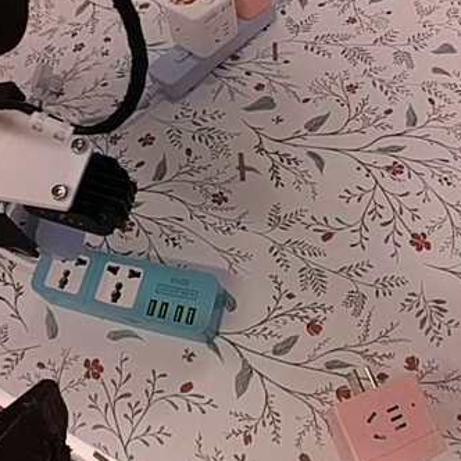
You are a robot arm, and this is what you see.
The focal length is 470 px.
Prompt: In which direction, right or left, would the pink plug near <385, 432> travel across the frame if it were brought toward the middle?
A) left
B) right
Response: A

Prompt: If a line-scan sensor read this frame column by column starting from the left edge, which would it capture first, the pink plug or the cube near <202, 20>?
A) the cube
B) the pink plug
Response: A

Prompt: Tearing strips off a print of this image starting at its bottom, which of the cube near <202, 20> or the pink plug is torn away first?
A) the pink plug
B) the cube
Response: A

Prompt: Suppose one were moved onto the camera's line of sight to the other, both keeping their distances. Which of the cube near <202, 20> or the pink plug would do the blocking?
A) the cube
B) the pink plug
Response: B

Prompt: If this were one lens of a stereo pair, which would show the larger disparity between left and right images: the cube near <202, 20> or the pink plug?
A) the pink plug
B) the cube
Response: A

